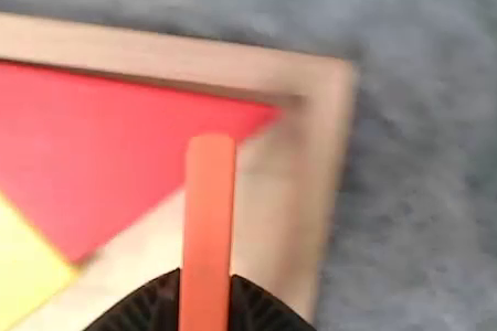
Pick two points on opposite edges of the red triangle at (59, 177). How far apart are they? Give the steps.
Real size ≈ 4.3 cm
Edges: (49, 241), (77, 73)
Size in pixels = √((77 - 49)² + (241 - 73)²) = 170 px
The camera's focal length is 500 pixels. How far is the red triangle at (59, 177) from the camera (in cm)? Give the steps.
Distance = focal length · real size / size in pixels = 500 · 4.3 / 170 = 12.6 cm
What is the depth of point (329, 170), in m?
0.126
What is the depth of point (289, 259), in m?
0.135
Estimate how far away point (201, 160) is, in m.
0.093
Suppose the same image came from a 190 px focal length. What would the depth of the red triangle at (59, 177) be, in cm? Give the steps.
Distance = focal length · real size / size in pixels = 190 · 4.3 / 170 = 4.8 cm
